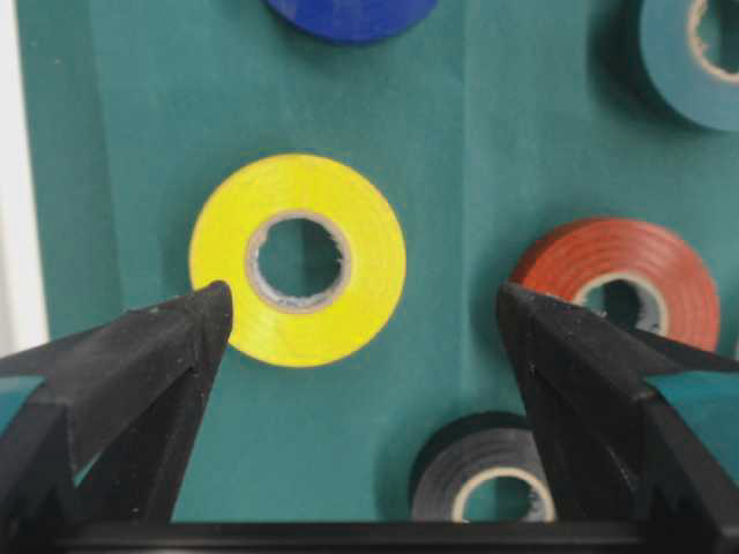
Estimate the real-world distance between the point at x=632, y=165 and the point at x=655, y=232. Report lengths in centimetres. Just about 3.0 cm.
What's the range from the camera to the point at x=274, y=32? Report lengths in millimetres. The point at x=274, y=32 sits about 263 mm away.
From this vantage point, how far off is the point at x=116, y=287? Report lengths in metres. The point at x=116, y=287 sits about 0.272 m away.
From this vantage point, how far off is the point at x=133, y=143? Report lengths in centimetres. It's about 26.6 cm away.
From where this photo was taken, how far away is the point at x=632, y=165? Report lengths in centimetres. 27.3 cm.
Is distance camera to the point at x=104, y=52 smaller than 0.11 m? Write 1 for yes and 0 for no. 0
